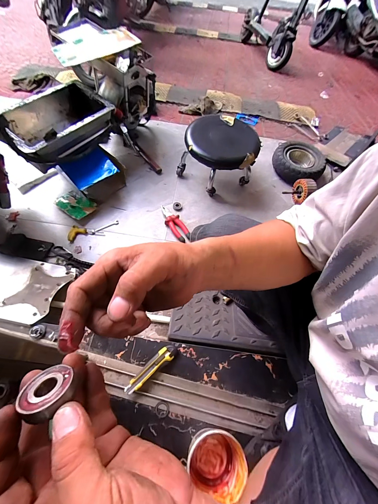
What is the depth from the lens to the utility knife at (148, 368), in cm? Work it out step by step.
Opposite edges: (124, 392), (175, 347)
True span across the view: about 18.2 cm
Apparent span = sqrt((175 - 124)^2 + (392 - 347)^2) = 68 px
Focal length: about 230 px
Distance = focal length * true span / apparent span = 230 * 18.2 / 68 = 61.6 cm
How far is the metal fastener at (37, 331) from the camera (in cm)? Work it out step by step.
Opposite edges: (29, 331), (46, 331)
True span across the view: about 4.8 cm
Apparent span = 46 - 29 = 17 px
Distance = focal length * true span / apparent span = 230 * 4.8 / 17 = 64.9 cm
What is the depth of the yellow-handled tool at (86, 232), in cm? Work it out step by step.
Opposite edges: (67, 237), (118, 221)
True span across the view: about 21.3 cm
Apparent span = sqrt((118 - 67)^2 + (237 - 221)^2) = 53 px
Distance = focal length * true span / apparent span = 230 * 21.3 / 53 = 92.4 cm
